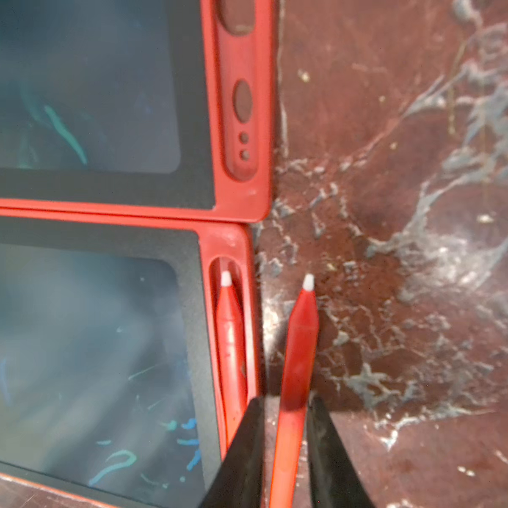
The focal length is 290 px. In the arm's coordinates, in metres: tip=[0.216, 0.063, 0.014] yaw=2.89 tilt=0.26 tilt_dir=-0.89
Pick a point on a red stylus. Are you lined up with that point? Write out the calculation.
Red stylus: pixel (299, 348)
Spot straight below the gripper: (286, 410)
Offset right in the picture ≈ 0.003 m
Offset up in the picture ≈ 0.024 m
Picture right, in the arm's axes = (cos(yaw), sin(yaw)) = (cos(2.89), sin(2.89)) = (-0.969, 0.249)
Picture up, in the arm's axes = (-sin(yaw), cos(yaw)) = (-0.249, -0.969)
Move = offset right * picture right + offset up * picture up = 0.003 * (-0.969, 0.249) + 0.024 * (-0.249, -0.969) = (-0.009, -0.023) m
Goal = tip + move = (0.216, 0.063) + (-0.009, -0.023) = (0.207, 0.040) m
Distance to move = sqrt((-0.009)^2 + (-0.023)^2) = 0.025 m
Lined up (within 0.02 m)? 0.025 >= 0.02, so no
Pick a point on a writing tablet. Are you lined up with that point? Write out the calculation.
Writing tablet: pixel (38, 351)
Spot straight below the gripper: (286, 410)
Offset right in the picture ≈ -0.105 m
Offset up in the picture ≈ 0.003 m
Picture right, in the arm's axes = (cos(yaw), sin(yaw)) = (cos(2.89), sin(2.89)) = (-0.969, 0.249)
Picture up, in the arm's axes = (-sin(yaw), cos(yaw)) = (-0.249, -0.969)
Move = offset right * picture right + offset up * picture up = -0.105 * (-0.969, 0.249) + 0.003 * (-0.249, -0.969) = (0.101, -0.029) m
Goal = tip + move = (0.216, 0.063) + (0.101, -0.029) = (0.317, 0.034) m
Distance to move = sqrt(0.101^2 + (-0.029)^2) = 0.105 m
Lined up (within 0.02 m)? 0.105 >= 0.02, so no
